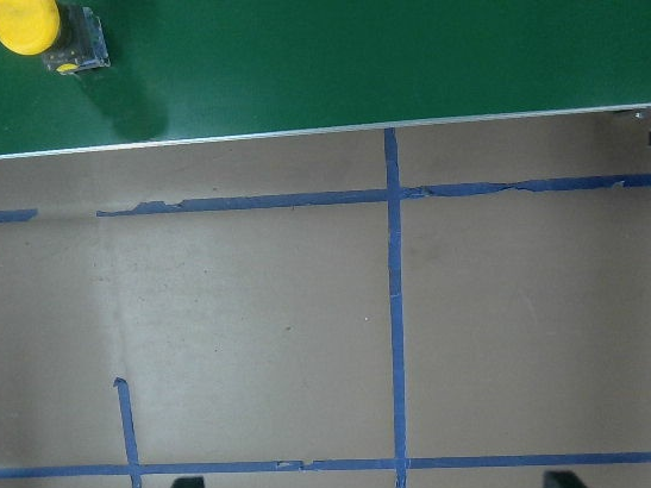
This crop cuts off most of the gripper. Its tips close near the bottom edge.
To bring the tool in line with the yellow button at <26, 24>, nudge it left.
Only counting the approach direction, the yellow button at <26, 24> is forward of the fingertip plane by 18.7 centimeters.
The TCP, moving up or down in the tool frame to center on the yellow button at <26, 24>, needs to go 19.3 centimeters up.
